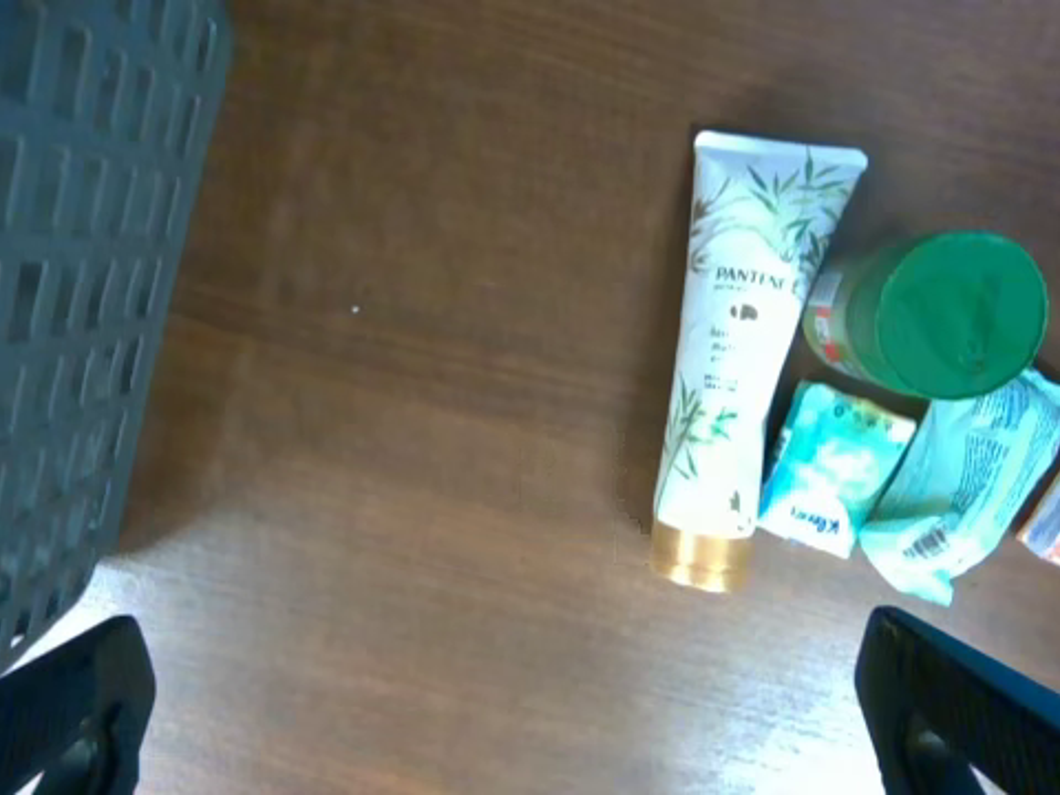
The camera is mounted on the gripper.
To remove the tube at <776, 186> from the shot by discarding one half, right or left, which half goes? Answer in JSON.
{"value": "right"}
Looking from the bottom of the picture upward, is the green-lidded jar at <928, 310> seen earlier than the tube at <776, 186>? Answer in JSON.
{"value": "yes"}
